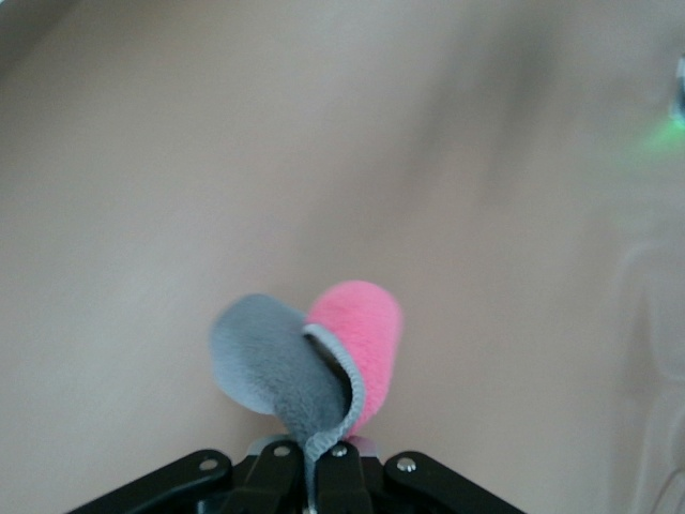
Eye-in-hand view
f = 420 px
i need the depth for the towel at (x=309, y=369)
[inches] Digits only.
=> 5.6
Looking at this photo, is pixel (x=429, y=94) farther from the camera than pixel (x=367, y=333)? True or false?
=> true
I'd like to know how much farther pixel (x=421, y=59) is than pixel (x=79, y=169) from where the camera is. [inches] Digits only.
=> 7.8
